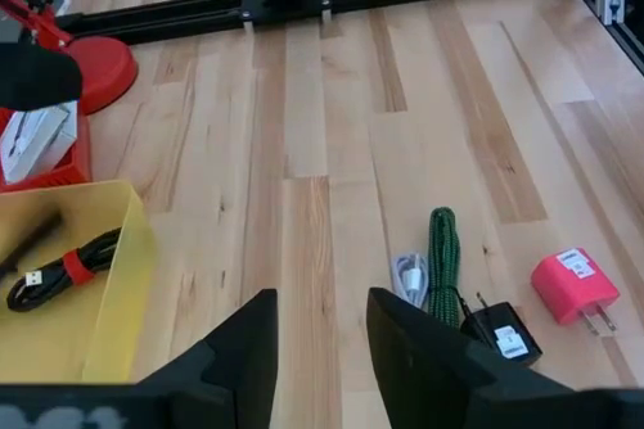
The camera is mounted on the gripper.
[request] If a marble started at the pink charger and rolled straight toward the left edge of the photo, would it cross the photo's centre line?
[reply] Yes.
[request] Tapping the black adapter on its right edge sends it which way, away from the centre or toward the centre of the image?
[reply] Toward the centre.
